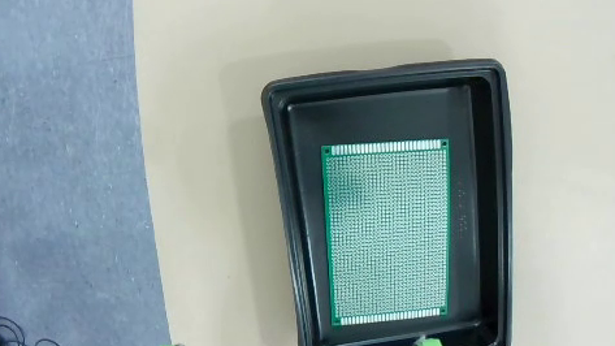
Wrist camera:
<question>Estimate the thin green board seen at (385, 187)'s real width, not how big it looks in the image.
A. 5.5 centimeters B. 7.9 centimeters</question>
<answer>B</answer>
